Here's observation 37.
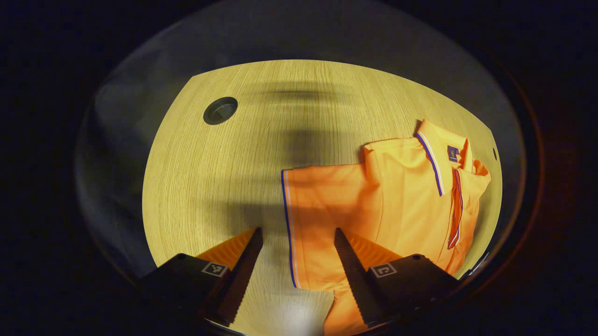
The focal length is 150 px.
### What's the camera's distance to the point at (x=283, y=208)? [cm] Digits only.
15.6

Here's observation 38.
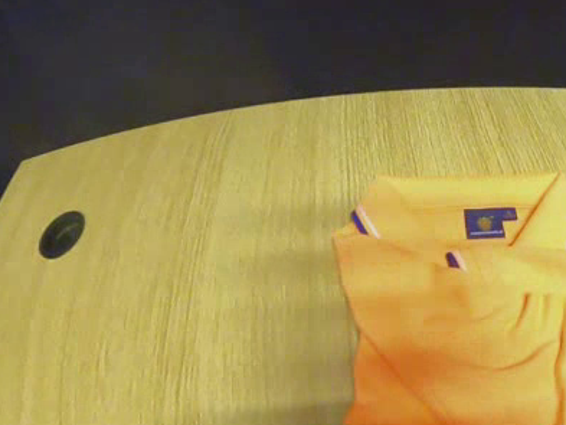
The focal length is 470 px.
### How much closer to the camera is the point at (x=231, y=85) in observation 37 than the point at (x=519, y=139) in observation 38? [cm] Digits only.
19.1

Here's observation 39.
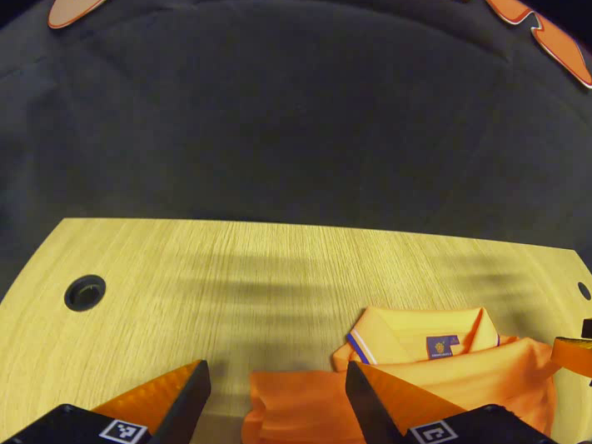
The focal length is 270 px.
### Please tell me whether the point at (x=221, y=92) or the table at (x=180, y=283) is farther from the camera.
table at (x=180, y=283)

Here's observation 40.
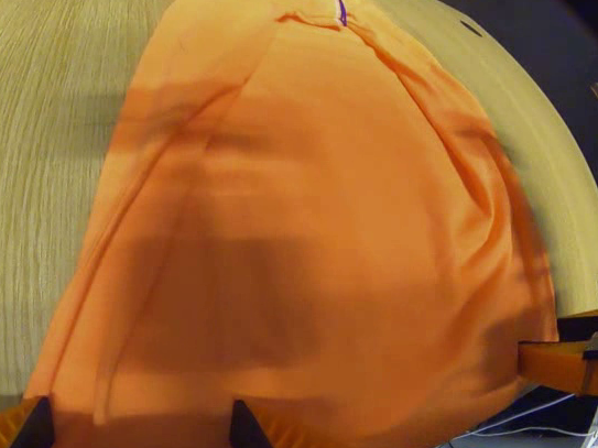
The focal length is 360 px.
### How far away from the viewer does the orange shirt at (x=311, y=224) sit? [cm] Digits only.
18.5

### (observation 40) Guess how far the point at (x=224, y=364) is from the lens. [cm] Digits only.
14.0

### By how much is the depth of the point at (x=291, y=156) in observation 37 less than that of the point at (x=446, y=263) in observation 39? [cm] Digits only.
15.6

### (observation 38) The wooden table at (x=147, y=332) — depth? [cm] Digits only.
34.0

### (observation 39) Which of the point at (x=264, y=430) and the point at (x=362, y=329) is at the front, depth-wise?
point at (x=264, y=430)

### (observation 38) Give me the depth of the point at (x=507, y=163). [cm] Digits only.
36.2

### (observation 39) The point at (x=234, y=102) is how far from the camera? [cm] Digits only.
23.6

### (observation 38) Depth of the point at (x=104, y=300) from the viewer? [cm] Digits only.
37.5

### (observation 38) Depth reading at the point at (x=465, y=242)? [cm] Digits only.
30.8

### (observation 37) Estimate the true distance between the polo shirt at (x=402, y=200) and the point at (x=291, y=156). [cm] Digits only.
14.9

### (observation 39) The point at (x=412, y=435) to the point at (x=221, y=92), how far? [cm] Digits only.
30.4

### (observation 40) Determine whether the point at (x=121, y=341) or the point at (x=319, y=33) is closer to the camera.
point at (x=121, y=341)

